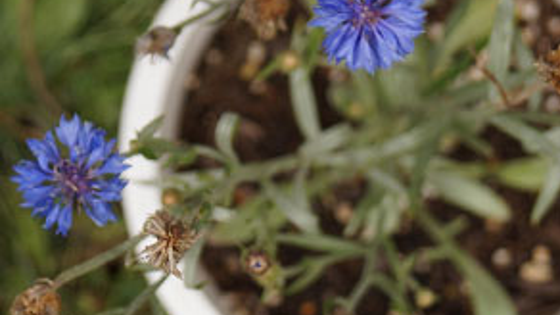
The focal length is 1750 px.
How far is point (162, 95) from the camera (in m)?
0.651
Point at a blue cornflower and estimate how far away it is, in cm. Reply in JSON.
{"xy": [71, 175], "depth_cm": 52.2}
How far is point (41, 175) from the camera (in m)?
0.523
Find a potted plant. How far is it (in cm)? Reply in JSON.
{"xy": [388, 133], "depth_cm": 63.4}
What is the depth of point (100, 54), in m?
0.797
